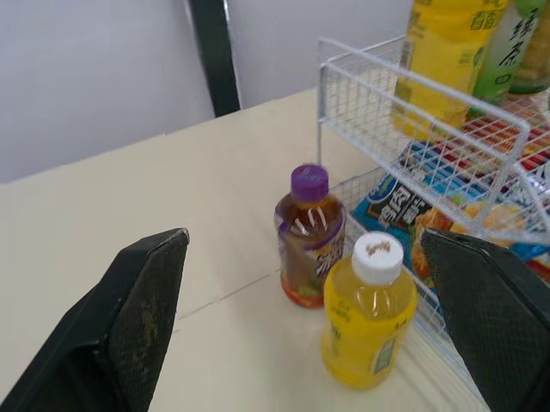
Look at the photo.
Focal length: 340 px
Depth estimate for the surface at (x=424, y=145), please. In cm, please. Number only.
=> 29.0
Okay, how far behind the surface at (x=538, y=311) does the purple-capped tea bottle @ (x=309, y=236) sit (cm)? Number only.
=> 21.7
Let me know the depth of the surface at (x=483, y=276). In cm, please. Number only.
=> 7.4
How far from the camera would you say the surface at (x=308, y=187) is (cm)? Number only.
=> 25.9
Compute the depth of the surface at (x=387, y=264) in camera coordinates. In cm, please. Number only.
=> 19.9
